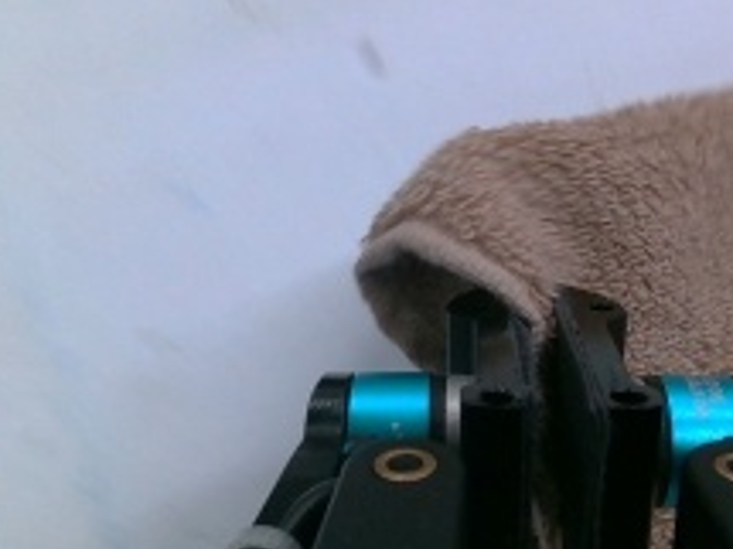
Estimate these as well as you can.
Input: Is point (404, 114) further away from the camera than point (502, 305)? Return a boolean.
Output: True
Input: How much distance separates the camera from point (223, 502) in millimeters?
Output: Around 126 millimeters
Input: How far away from the viewer does point (363, 465) sit in millimeters?
Output: Around 71 millimeters
Input: Compare the depth of point (639, 243) and point (482, 110); which is closer to the camera?
Output: Point (639, 243)
Input: what's the real distance point (482, 110) to point (404, 114)
Measure in millimeters.
Output: Around 19 millimeters
Input: Could you work out the distance between point (363, 465) and point (223, 502) in millimeters?
Output: Around 63 millimeters
